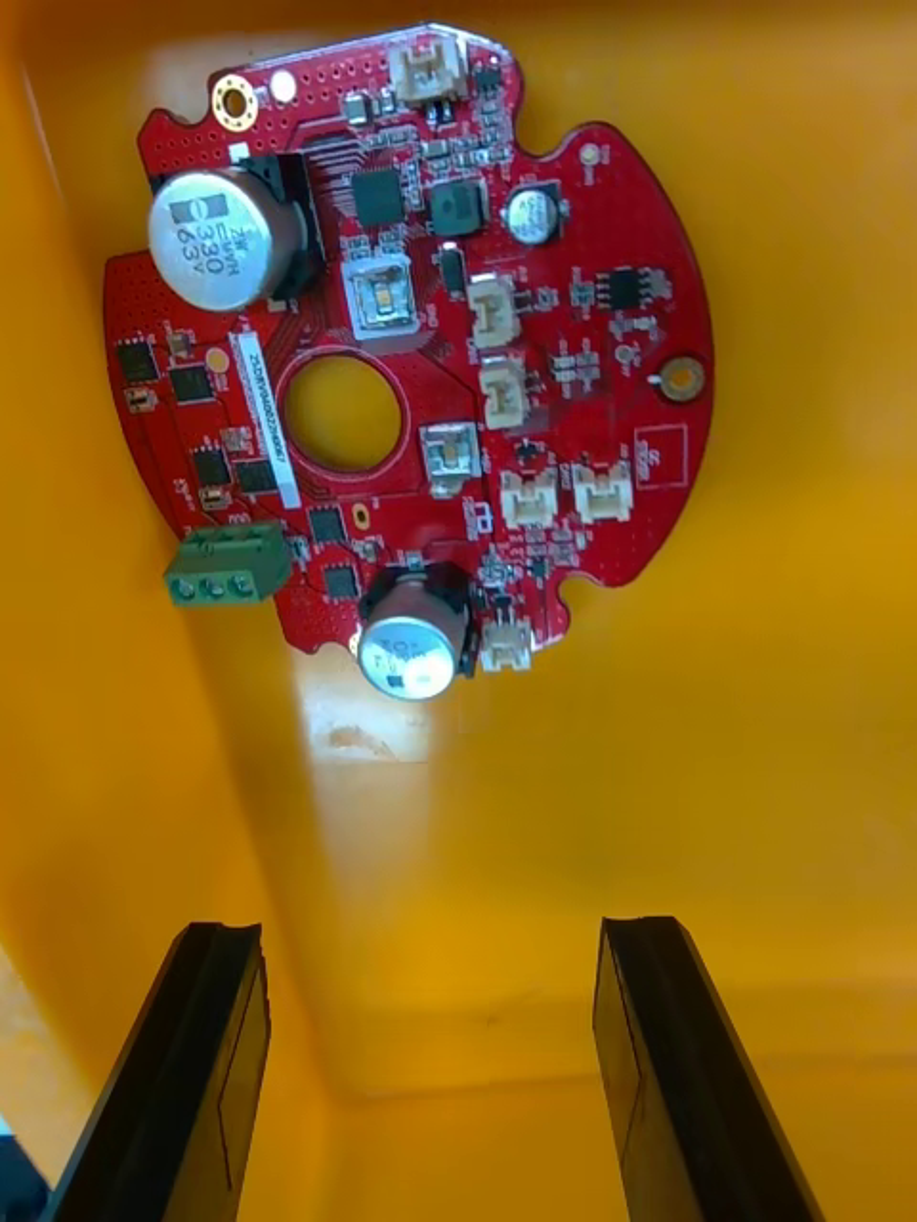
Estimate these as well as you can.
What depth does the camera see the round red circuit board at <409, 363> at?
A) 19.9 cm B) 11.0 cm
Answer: B)
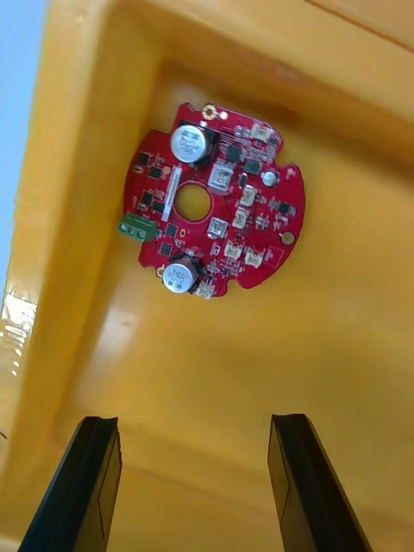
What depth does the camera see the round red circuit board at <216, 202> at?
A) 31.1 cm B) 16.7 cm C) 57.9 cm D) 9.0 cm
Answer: B)
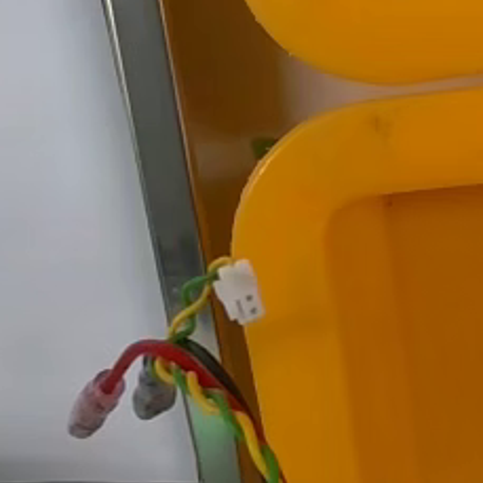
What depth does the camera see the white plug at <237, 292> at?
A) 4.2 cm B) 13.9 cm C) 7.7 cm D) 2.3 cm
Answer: B)
